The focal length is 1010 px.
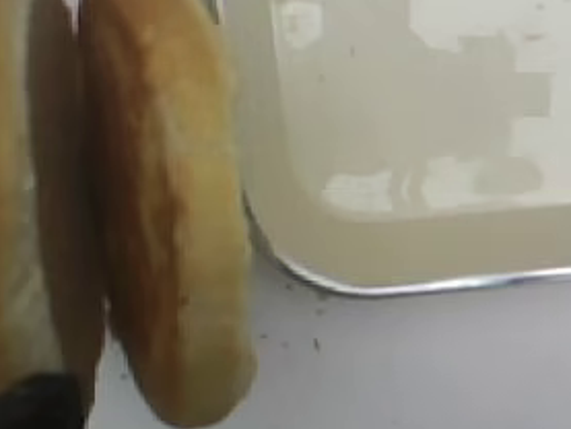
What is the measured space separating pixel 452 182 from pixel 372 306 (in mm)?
38

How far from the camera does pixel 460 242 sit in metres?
0.23

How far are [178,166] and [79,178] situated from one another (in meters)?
0.04

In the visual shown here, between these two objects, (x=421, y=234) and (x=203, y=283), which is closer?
(x=203, y=283)

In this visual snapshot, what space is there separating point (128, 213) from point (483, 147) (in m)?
0.09

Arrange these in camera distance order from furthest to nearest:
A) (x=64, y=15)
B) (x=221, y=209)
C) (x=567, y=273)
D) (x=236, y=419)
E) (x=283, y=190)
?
(x=236, y=419), (x=283, y=190), (x=567, y=273), (x=64, y=15), (x=221, y=209)

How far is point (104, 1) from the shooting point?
0.18 meters

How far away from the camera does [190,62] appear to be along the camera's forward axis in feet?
0.54

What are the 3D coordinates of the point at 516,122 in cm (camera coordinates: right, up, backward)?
(5.4, 2.2, -23.3)

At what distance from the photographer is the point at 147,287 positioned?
18.1cm

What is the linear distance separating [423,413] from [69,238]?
115 millimetres

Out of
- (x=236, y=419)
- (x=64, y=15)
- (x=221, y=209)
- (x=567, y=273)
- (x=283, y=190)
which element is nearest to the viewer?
(x=221, y=209)

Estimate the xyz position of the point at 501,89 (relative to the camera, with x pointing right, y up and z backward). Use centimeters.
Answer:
(5.0, 2.9, -23.1)

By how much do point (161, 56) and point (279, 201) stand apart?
7.7 centimetres

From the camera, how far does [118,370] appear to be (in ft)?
0.85

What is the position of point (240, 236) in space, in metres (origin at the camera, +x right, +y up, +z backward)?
(-0.007, -0.003, -0.161)

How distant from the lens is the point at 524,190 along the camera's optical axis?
237 millimetres

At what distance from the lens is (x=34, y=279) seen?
0.516 ft

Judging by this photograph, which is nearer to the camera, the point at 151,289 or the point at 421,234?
the point at 151,289

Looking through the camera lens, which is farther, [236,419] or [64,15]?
[236,419]

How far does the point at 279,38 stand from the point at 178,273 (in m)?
0.09

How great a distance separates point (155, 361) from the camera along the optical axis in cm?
18.3

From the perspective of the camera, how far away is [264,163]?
236 mm
